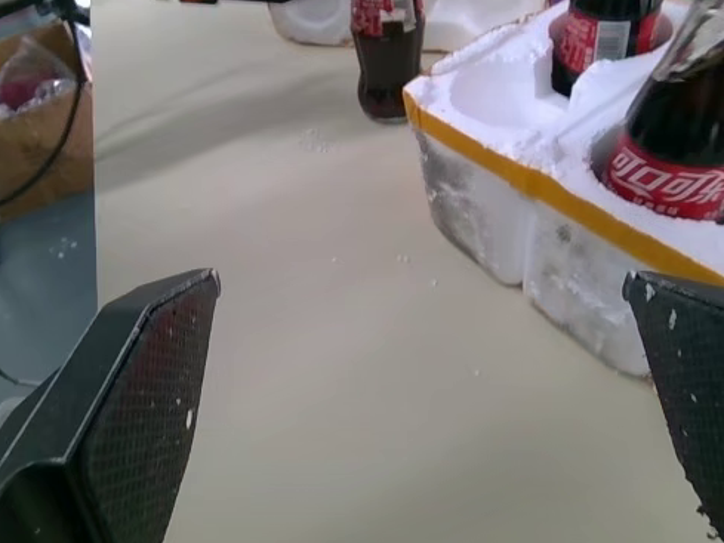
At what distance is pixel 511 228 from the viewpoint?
298 mm

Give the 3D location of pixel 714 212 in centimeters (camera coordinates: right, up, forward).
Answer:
(14.1, 2.4, 23.7)

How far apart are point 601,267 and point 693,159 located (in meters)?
0.06

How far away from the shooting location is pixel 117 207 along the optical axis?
1.417 ft

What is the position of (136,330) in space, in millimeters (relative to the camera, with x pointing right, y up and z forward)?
(-28, -7, 71)

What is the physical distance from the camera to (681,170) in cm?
22.6

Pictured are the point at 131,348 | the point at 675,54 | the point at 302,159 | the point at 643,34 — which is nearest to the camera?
the point at 131,348

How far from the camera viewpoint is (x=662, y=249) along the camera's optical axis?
0.22m

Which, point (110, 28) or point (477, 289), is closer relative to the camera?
point (477, 289)

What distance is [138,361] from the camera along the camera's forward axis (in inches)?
2.70

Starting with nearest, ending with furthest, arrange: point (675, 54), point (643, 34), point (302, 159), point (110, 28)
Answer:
point (675, 54)
point (643, 34)
point (302, 159)
point (110, 28)

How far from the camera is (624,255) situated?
0.24m

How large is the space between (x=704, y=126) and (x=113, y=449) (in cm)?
22.7

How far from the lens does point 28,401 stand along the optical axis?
63 mm

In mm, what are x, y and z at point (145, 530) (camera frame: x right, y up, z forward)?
(-25, -30, 68)

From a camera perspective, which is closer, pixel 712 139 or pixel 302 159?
pixel 712 139

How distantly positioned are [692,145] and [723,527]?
0.18 metres

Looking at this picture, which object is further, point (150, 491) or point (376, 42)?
point (376, 42)

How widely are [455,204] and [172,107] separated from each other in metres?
0.31

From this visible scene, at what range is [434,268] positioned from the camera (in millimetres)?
365

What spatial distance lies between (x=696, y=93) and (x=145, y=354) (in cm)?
21.6

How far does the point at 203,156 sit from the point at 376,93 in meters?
0.15

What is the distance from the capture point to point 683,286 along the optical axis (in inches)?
3.55
